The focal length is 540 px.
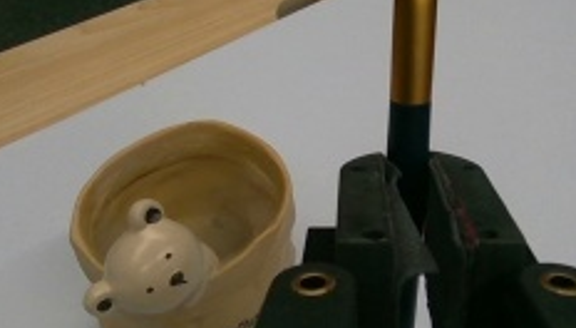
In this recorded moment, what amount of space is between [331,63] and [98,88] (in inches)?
5.97

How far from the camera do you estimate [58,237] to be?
276 mm

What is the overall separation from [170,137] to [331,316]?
0.528 ft

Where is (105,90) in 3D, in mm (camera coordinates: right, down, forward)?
(-116, -47, 365)

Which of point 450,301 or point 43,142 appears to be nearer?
point 450,301

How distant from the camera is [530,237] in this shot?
275 mm

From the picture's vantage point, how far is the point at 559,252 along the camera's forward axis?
27.0 cm

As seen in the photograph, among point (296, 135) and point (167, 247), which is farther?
point (296, 135)

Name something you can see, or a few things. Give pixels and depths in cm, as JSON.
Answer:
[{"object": "bear cup", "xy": [187, 237], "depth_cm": 16.2}]

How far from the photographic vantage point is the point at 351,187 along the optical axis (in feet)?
0.305

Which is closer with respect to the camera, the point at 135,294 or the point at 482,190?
the point at 482,190

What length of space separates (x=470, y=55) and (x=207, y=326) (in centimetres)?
26.6

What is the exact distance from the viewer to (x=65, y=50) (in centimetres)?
38.7

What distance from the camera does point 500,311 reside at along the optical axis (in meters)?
0.076

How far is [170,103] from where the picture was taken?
32.9 cm

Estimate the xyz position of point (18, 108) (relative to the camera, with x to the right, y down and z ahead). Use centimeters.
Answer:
(-16.4, -3.4, 35.4)

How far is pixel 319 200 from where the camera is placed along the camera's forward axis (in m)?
0.289

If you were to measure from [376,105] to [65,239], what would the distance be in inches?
7.38
